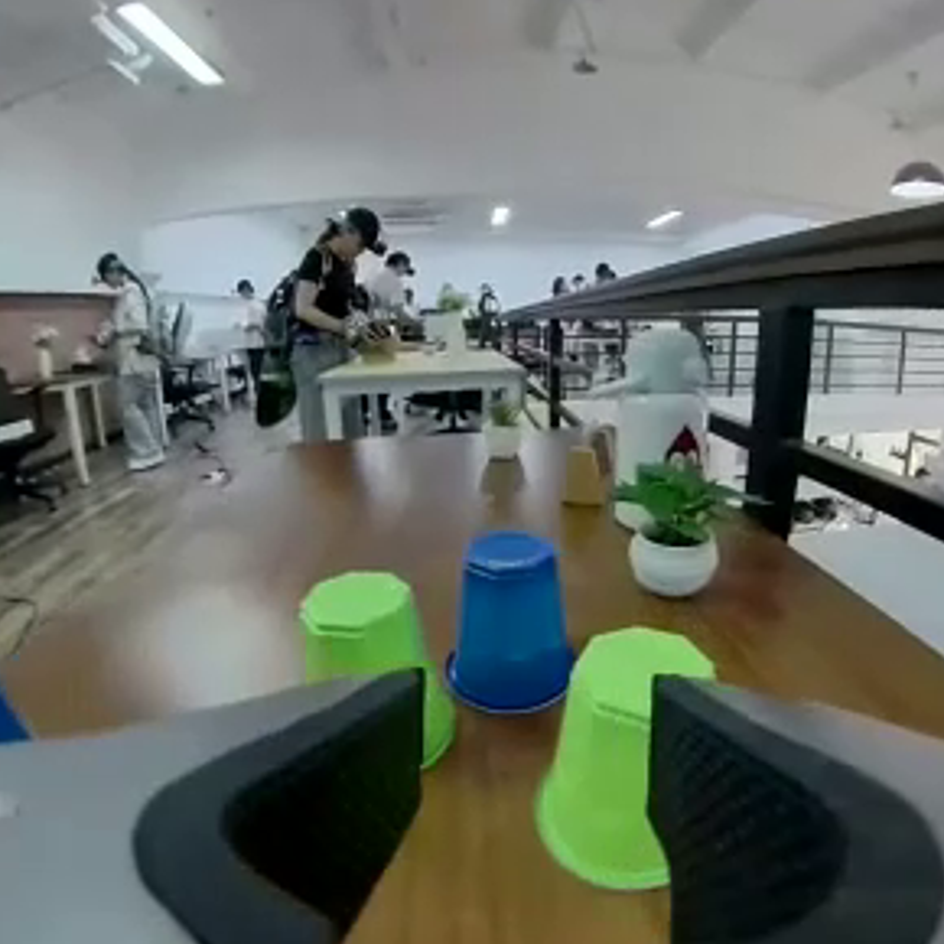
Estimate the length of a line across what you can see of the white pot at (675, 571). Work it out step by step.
Real size ≈ 5.9 cm
Edges: (631, 564), (716, 571)
Size in pixels = sqrt((716 - 631)^2 + (571 - 564)^2) = 85 px
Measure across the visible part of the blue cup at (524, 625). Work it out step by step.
Real size ≈ 5.5 cm
Edges: (460, 615), (566, 632)
Size in pixels = sqrt((566 - 460)^2 + (632 - 615)^2) = 107 px
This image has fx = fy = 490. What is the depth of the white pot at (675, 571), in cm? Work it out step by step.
Distance from the camera = focal length * real size / size in pixels = 490 * 5.9 / 85 = 34.0 cm
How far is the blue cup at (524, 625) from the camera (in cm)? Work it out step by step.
Distance from the camera = focal length * real size / size in pixels = 490 * 5.5 / 107 = 25.2 cm
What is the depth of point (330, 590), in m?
0.205
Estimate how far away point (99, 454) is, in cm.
347.7
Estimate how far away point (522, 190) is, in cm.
405.4
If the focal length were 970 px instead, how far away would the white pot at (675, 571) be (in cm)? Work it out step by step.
Distance from the camera = focal length * real size / size in pixels = 970 * 5.9 / 85 = 67.3 cm
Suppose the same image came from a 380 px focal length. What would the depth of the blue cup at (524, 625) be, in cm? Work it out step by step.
Distance from the camera = focal length * real size / size in pixels = 380 * 5.5 / 107 = 19.5 cm
